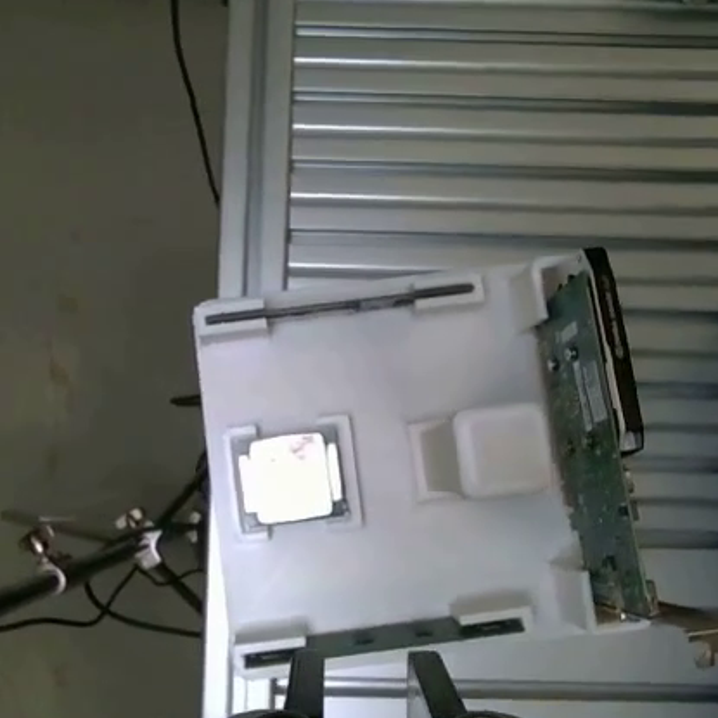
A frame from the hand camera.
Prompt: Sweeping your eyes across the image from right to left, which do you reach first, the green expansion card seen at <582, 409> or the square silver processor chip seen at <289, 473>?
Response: the green expansion card

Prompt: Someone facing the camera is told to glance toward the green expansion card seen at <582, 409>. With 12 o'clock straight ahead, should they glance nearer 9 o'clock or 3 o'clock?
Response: 9 o'clock

